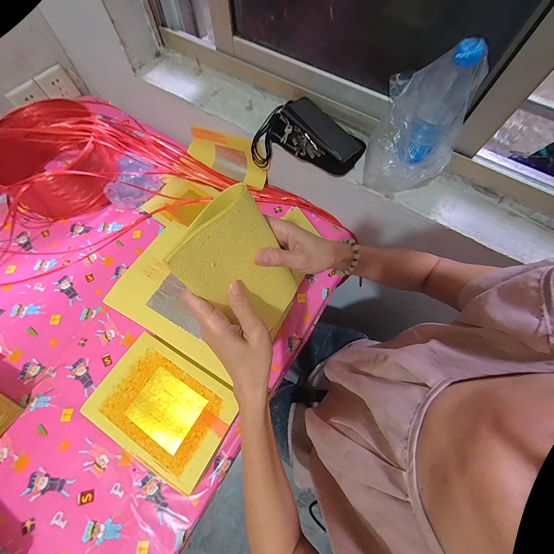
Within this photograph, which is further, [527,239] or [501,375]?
[527,239]

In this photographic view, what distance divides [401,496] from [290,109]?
680 millimetres

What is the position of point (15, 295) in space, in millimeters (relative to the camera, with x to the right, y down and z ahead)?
(-577, 41, 533)

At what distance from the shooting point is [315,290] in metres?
0.554

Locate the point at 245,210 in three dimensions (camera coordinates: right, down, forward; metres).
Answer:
(-0.030, -0.064, 0.235)

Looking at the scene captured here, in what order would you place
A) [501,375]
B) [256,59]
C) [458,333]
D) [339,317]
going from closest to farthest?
[501,375], [458,333], [256,59], [339,317]

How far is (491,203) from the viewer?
469mm

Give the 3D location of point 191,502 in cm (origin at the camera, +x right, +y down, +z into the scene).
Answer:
(-14.2, 37.5, 40.1)

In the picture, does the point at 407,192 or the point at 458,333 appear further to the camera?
the point at 407,192

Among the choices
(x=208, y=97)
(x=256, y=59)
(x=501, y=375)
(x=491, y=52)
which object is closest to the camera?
(x=501, y=375)

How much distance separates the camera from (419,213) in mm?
474

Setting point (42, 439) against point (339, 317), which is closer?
point (42, 439)

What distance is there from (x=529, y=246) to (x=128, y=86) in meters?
1.041

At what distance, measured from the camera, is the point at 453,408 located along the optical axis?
20.0 centimetres

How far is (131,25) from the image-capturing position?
0.573 metres

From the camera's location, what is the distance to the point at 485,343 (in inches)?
9.35

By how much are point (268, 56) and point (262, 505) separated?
2.449 ft

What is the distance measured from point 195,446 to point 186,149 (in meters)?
0.732

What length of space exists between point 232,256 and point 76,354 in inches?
18.56

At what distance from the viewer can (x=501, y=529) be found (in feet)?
0.453

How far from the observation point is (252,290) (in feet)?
0.926

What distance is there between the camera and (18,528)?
1.258 ft

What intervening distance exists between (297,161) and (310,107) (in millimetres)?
115
